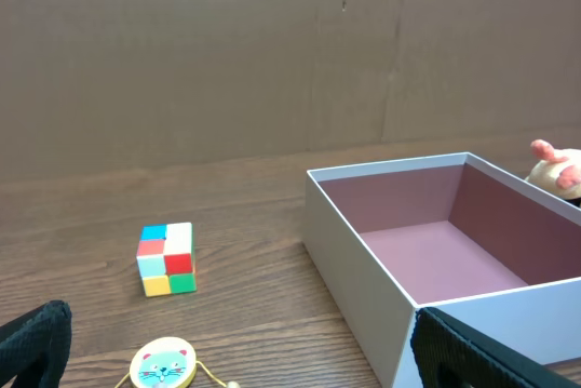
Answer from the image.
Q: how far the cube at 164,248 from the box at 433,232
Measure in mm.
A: I get 309 millimetres.
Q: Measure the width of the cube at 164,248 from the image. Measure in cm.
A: That'd be about 5.0 centimetres.
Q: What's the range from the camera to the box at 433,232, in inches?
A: Roughly 16.2 inches.
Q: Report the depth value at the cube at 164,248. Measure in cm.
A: Roughly 32.3 centimetres.
